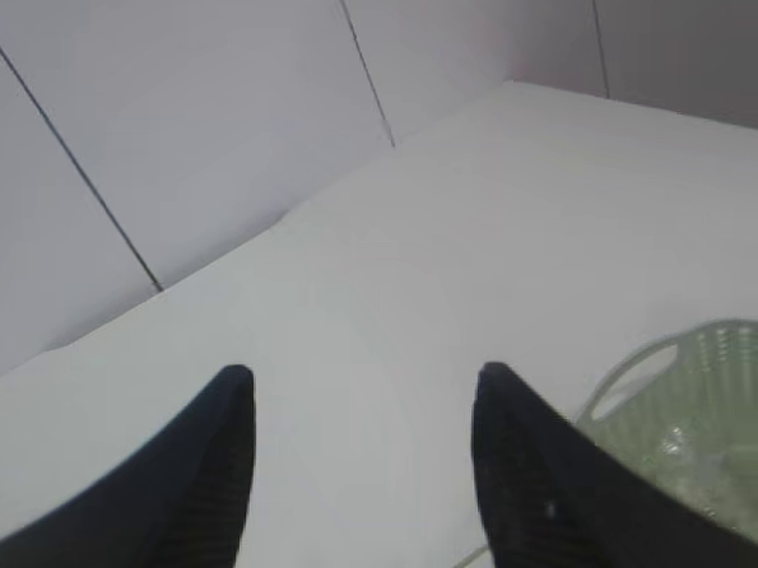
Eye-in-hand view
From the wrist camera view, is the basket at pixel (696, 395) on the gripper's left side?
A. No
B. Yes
A.
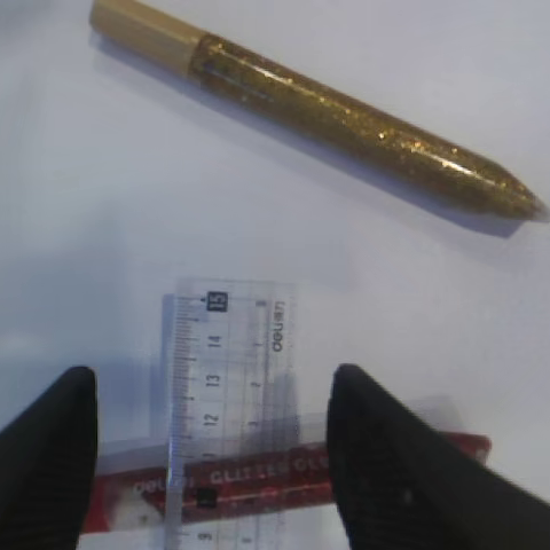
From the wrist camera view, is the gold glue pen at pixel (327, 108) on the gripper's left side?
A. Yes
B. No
B.
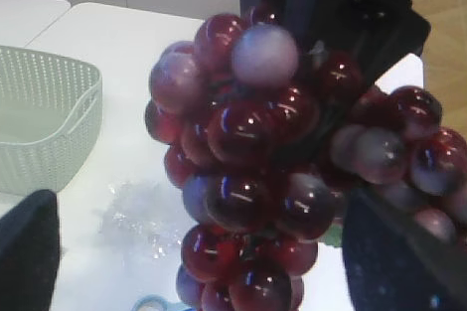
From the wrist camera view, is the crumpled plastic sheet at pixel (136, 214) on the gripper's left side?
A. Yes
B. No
A.
